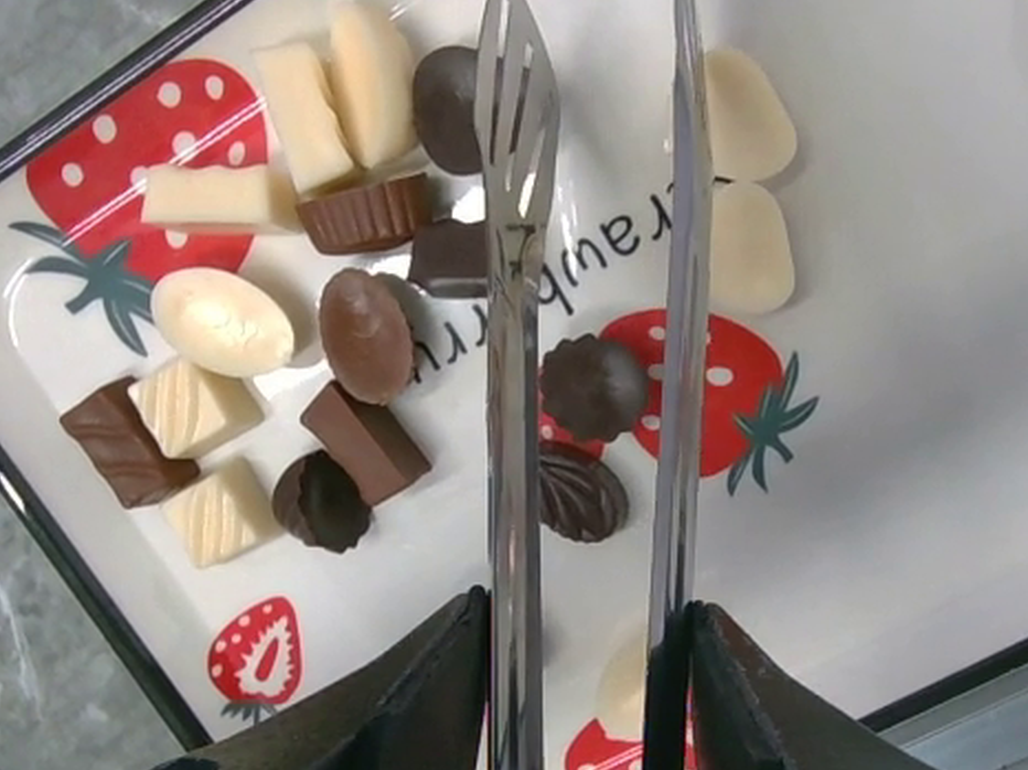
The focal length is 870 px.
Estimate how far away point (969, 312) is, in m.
0.241
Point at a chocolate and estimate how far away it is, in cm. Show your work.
Location: (371, 336)
Edges: (344, 269), (388, 401)
Size in the image = sqrt((388 - 344)^2 + (401 - 269)^2) = 139 px
True size ≈ 3.8 cm
Distance = focal length * true size / size in the image = 870 * 3.8 / 139 = 23.8 cm
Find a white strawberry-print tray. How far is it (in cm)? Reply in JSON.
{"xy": [958, 135], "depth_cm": 23.1}
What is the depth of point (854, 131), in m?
0.232
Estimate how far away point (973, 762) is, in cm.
27.6
